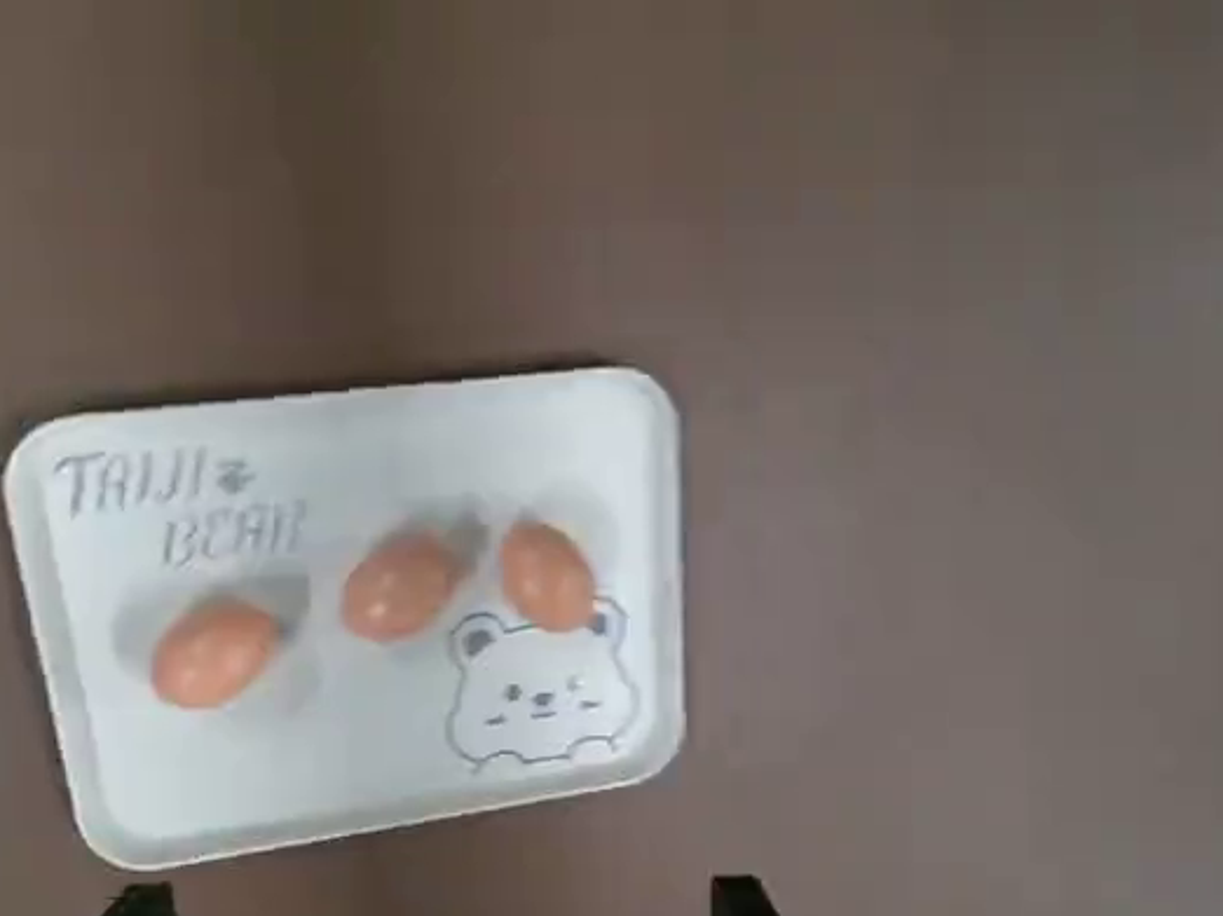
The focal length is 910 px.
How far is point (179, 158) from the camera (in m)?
0.382
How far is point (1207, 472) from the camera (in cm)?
53.0
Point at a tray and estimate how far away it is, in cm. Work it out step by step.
Position in the image: (104, 776)
Opposite edges: (39, 649), (683, 588)
Span in the image = sqrt((683 - 39)**2 + (649 - 588)**2) = 647 px
Physical span ~ 31.4 cm
Distance = focal length * physical span / span in the image = 910 * 31.4 / 647 = 44.2 cm
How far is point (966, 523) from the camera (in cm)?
50.5
